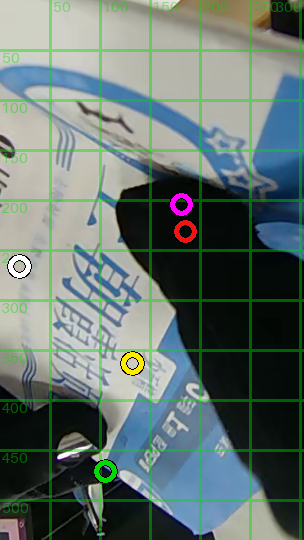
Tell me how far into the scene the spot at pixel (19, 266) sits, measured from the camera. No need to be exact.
Around 16 cm.

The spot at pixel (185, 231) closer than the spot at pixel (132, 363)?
Yes.

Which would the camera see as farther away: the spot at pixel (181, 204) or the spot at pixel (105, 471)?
The spot at pixel (105, 471).

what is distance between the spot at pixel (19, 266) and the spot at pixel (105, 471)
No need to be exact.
Around 10 cm.

